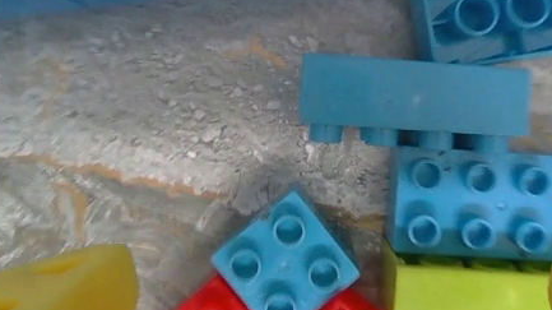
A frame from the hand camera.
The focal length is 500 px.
Of two statements, 'the light blue brick @ (x=491, y=204) is left of the centre' and 'the light blue brick @ (x=491, y=204) is right of the centre', which is false, the first or the second? Format: JSON
Answer: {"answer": "the first"}
If the robot finishes with the light blue lego @ (x=284, y=263) and moves on to the light blue brick @ (x=491, y=204), is its sideways motion in the image to the left or right? Format: JSON
Answer: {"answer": "right"}
